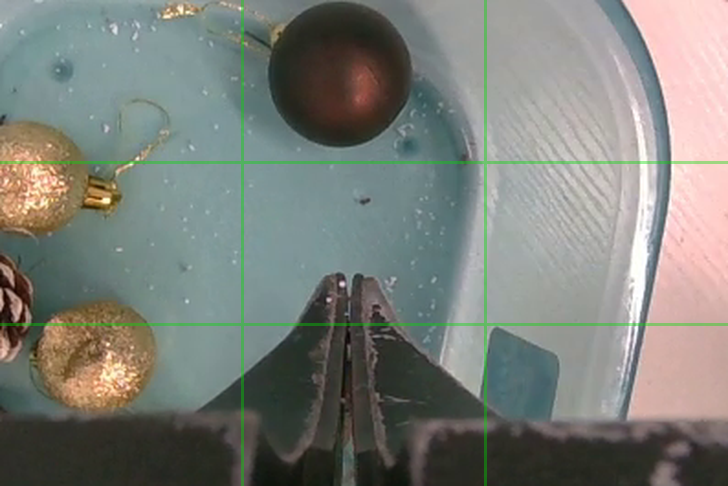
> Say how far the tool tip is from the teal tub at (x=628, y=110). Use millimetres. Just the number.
100
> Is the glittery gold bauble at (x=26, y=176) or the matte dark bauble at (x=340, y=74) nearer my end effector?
matte dark bauble
